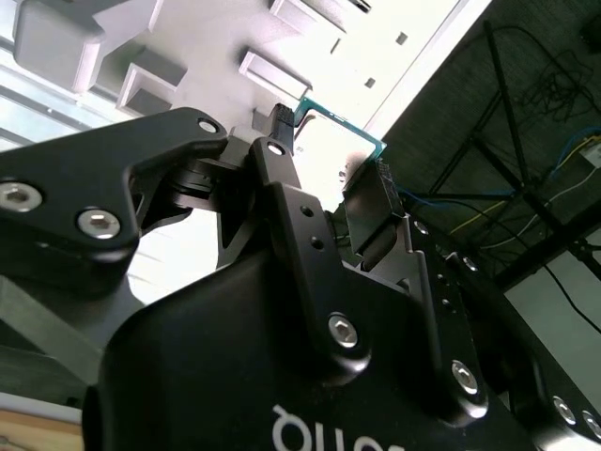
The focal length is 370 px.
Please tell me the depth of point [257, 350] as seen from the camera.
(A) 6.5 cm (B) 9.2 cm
A
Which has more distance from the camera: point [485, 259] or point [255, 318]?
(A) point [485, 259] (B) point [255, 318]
A
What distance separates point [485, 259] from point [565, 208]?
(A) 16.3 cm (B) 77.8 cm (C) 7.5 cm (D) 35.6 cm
D
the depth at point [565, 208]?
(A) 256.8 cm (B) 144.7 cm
B
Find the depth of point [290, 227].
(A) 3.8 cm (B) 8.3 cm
B
